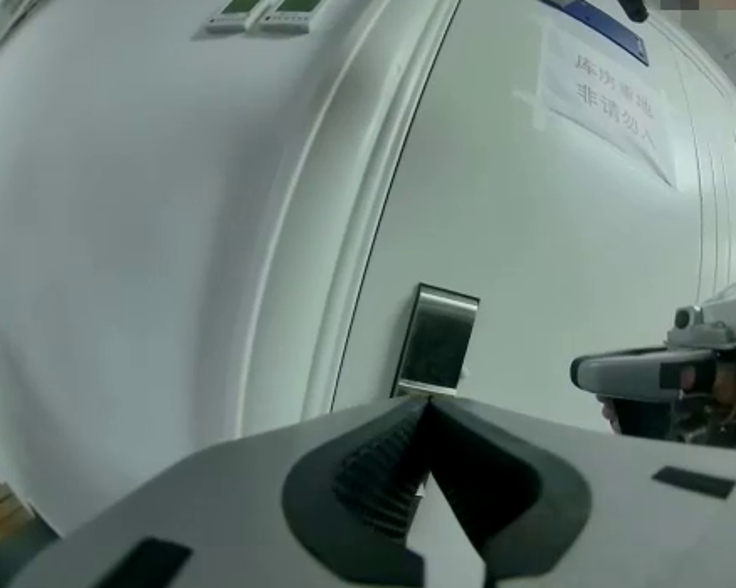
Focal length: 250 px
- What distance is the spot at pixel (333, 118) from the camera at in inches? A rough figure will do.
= 10
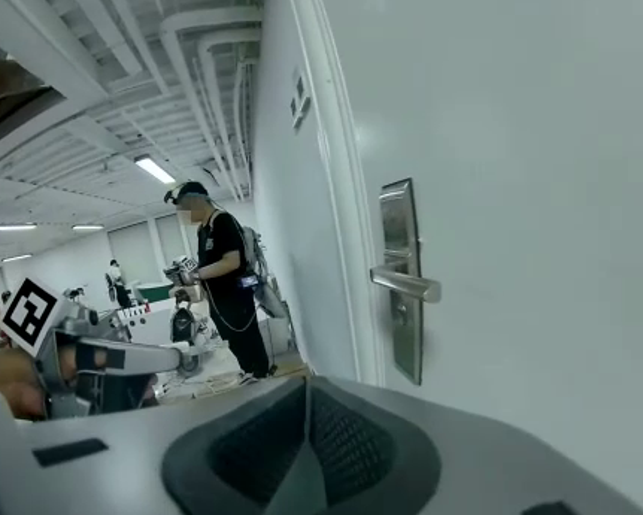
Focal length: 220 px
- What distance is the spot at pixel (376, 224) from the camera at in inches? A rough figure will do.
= 15
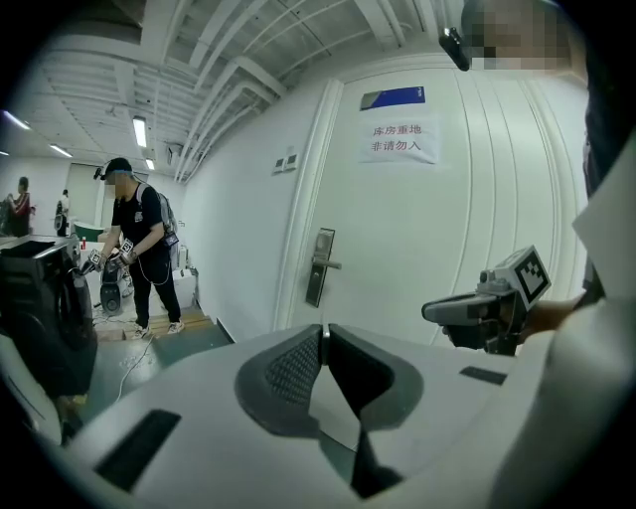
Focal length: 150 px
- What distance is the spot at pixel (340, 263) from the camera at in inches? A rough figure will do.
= 22
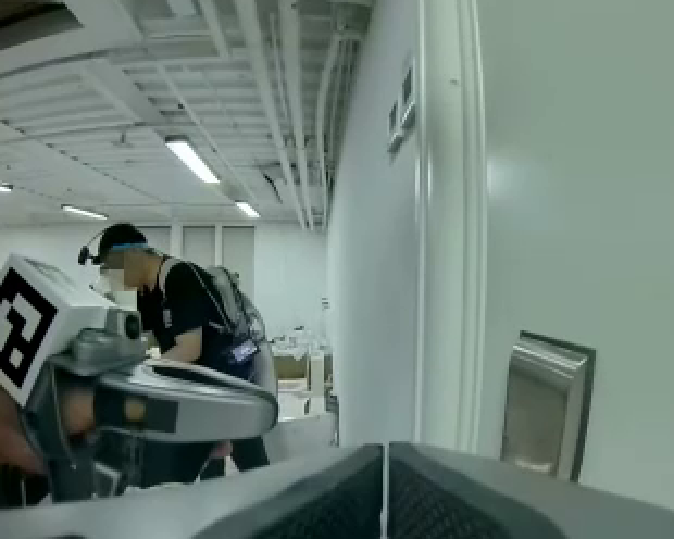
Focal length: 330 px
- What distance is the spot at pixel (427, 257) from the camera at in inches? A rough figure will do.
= 14
